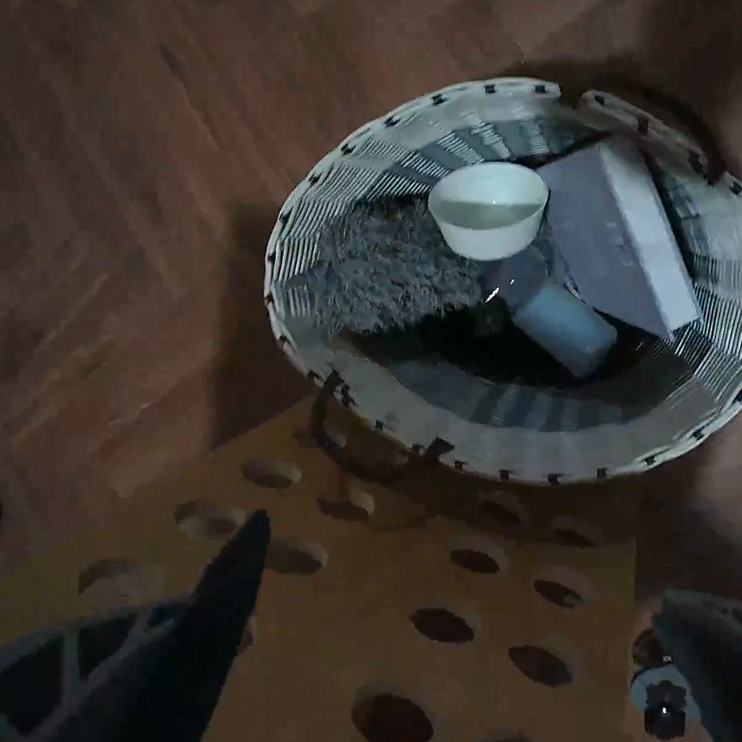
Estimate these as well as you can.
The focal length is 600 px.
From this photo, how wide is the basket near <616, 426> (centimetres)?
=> 37.8 cm
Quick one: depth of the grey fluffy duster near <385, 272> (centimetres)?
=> 55.2 cm
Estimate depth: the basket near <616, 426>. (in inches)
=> 21.5 in
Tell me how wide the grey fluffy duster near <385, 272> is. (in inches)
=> 5.6 in
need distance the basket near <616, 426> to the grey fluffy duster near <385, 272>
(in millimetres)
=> 255 mm
